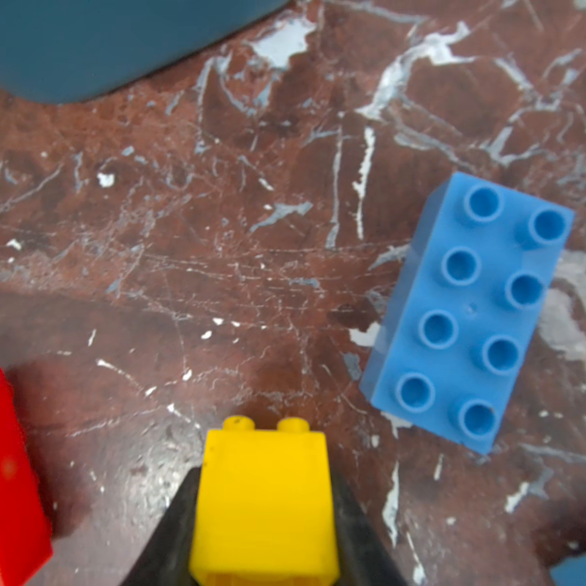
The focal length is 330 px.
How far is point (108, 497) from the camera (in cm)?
11.7
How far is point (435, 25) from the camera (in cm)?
11.0
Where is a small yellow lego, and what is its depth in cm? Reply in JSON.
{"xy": [263, 530], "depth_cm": 7.3}
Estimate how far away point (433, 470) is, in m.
0.10
